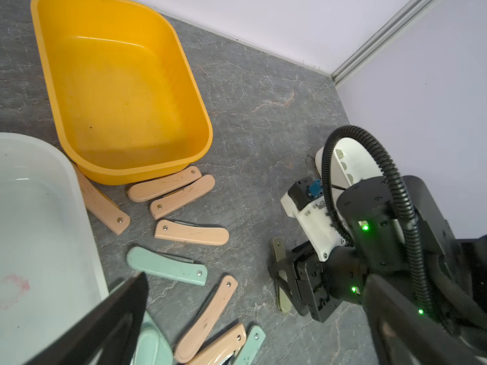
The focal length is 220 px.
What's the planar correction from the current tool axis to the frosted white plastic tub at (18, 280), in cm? 21.2 left / 9.3 down
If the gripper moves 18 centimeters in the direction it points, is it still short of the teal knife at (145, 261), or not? No.
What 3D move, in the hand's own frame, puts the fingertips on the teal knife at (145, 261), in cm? 11.8 left / 12.1 down / 11.9 forward
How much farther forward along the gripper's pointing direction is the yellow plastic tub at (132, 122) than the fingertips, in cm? 24.8
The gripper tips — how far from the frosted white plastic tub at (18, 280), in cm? 24.3
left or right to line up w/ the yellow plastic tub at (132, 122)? left
